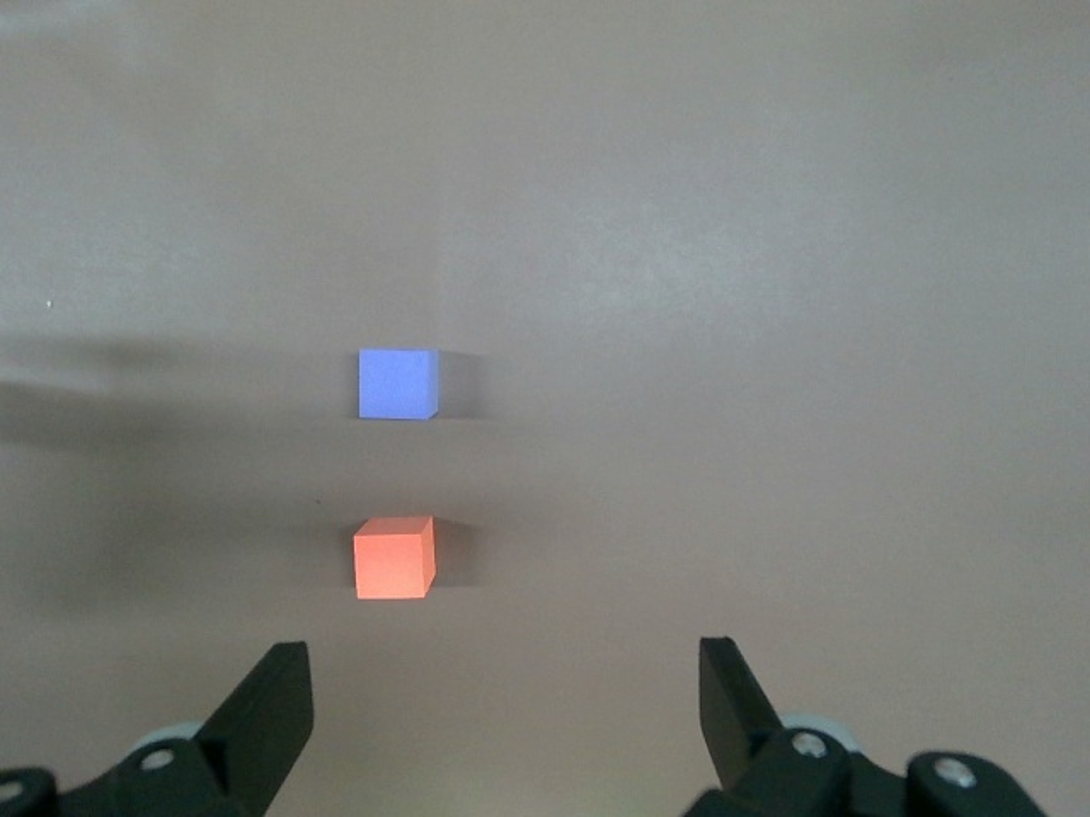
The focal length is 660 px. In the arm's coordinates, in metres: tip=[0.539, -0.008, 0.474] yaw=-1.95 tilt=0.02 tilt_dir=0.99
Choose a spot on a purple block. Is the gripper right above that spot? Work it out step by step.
Purple block: pixel (399, 382)
Going straight down, the gripper lands at: (544, 417)
Error right in the image ≈ -0.125 m
Error up in the image ≈ 0.041 m
Image right, in the arm's axes = (cos(yaw), sin(yaw)) = (cos(-1.95), sin(-1.95)) = (-0.370, -0.929)
Image up, in the arm's axes = (-sin(yaw), cos(yaw)) = (0.929, -0.370)
Move = error right × image right + error up × image up = -0.125 × (-0.370, -0.929) + 0.041 × (0.929, -0.370) = (0.084, 0.101) m
New position = tip + move = (0.539, -0.008) + (0.084, 0.101) = (0.623, 0.093) m
Distance to move = √(0.084² + 0.101²) = 0.131 m
Lined up (within 0.02 m)? 0.131 ≥ 0.02, so no
